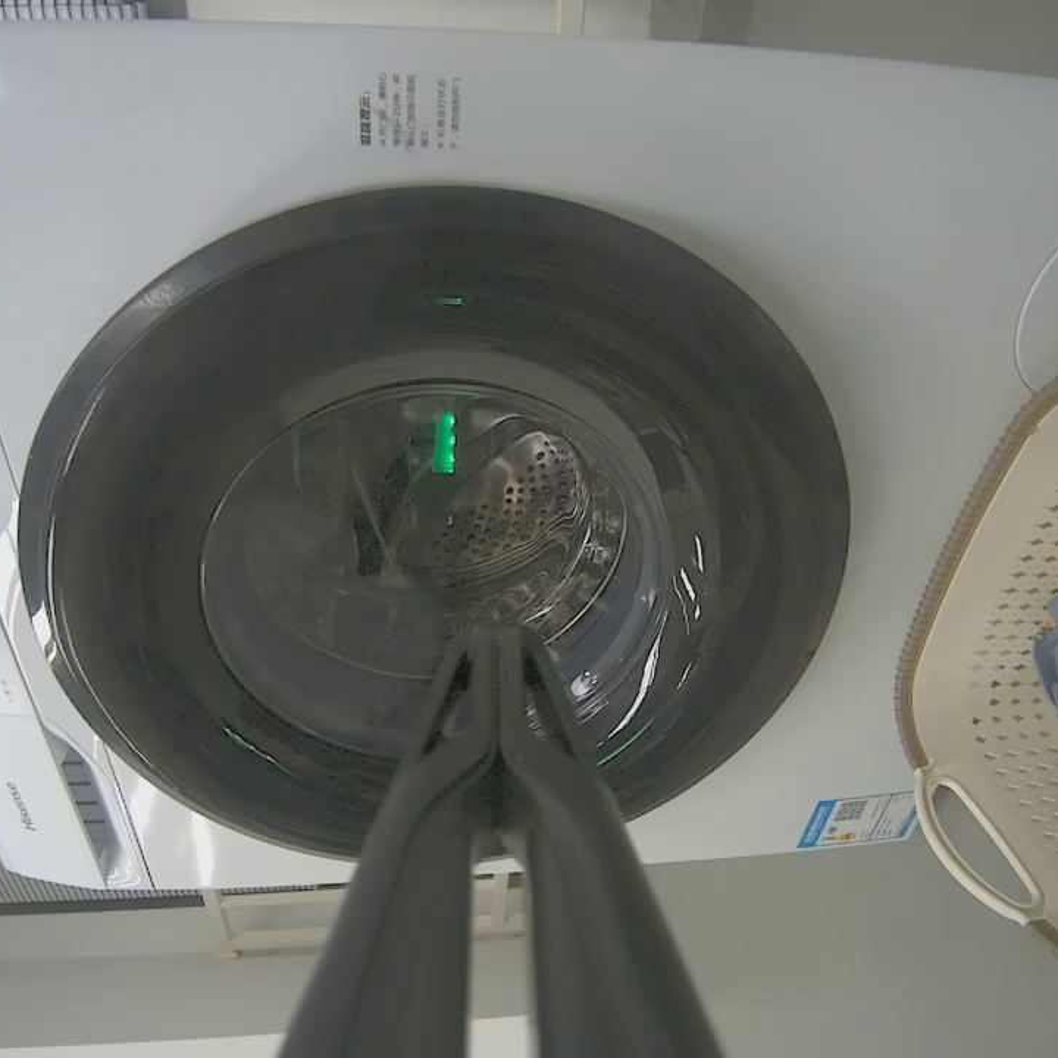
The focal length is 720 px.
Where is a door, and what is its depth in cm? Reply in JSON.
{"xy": [714, 366], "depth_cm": 36.7}
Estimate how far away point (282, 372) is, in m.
0.364
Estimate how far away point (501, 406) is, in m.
0.443
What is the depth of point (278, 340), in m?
0.348
